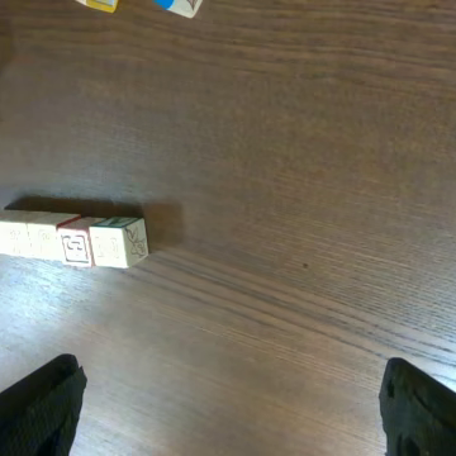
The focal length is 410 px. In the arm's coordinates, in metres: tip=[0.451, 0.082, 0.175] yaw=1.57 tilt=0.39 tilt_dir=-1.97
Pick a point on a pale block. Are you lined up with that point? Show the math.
Pale block: at (119, 232)
Going straight down, the gripper lands at: (333, 208)
Offset right in the image ≈ -0.141 m
Offset up in the image ≈ -0.024 m
Image right, in the arm's axes = (cos(yaw), sin(yaw)) = (cos(1.57), sin(1.57)) = (0.001, 1.000)
Image up, in the arm's axes = (-sin(yaw), cos(yaw)) = (-1.000, 0.001)
Move = offset right · image right + offset up · image up = -0.141 · (0.001, 1.000) + (-0.024) · (-1.000, 0.001) = (0.024, -0.141) m
New position = tip + move = (0.451, 0.082) + (0.024, -0.141) = (0.475, -0.059) m
Length of the move = √(0.024² + (-0.141)²) = 0.143 m
Lined up (within 0.02 m)? 0.143 ≥ 0.02, so no
